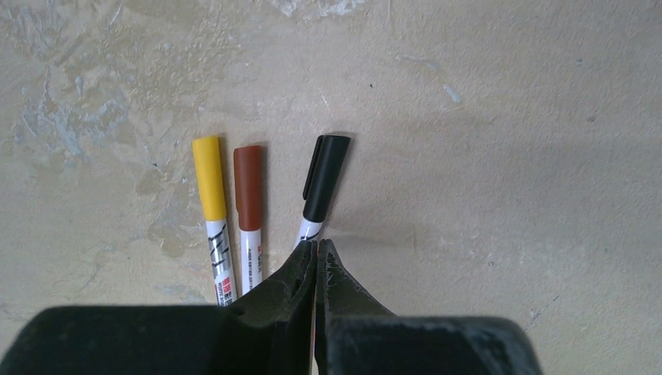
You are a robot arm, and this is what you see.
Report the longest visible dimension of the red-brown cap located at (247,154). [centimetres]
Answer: 4.1 cm
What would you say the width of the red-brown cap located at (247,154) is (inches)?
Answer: 0.5 in
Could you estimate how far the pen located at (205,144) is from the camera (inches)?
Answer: 6.1 in
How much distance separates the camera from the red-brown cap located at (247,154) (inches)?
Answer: 6.0 in
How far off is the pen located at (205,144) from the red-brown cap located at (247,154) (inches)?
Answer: 0.8 in
